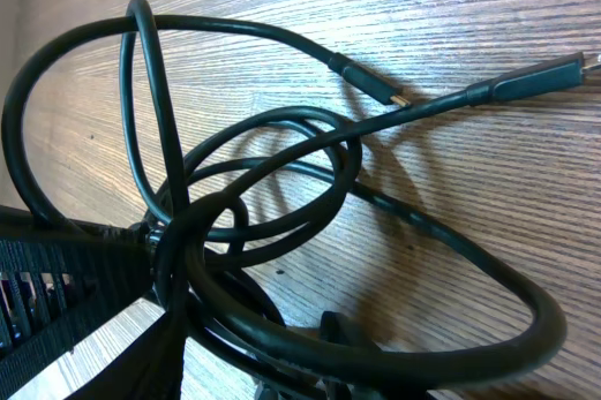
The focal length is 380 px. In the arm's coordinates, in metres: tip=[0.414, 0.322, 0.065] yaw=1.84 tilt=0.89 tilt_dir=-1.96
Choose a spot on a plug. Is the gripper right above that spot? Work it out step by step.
Plug: at (556, 75)
Going straight down, the gripper lands at: (387, 289)
Offset right in the image ≈ 0.057 m
Offset up in the image ≈ 0.068 m
Image right, in the arm's axes = (cos(yaw), sin(yaw)) = (cos(1.84), sin(1.84)) = (-0.266, 0.964)
Image up, in the arm's axes = (-sin(yaw), cos(yaw)) = (-0.964, -0.266)
Move = offset right · image right + offset up · image up = 0.057 · (-0.266, 0.964) + 0.068 · (-0.964, -0.266) = (-0.081, 0.037) m
New position = tip + move = (0.414, 0.322) + (-0.081, 0.037) = (0.333, 0.359) m
Distance to move = √((-0.081)² + 0.037²) = 0.089 m
Lined up (within 0.02 m)? 0.089 ≥ 0.02, so no
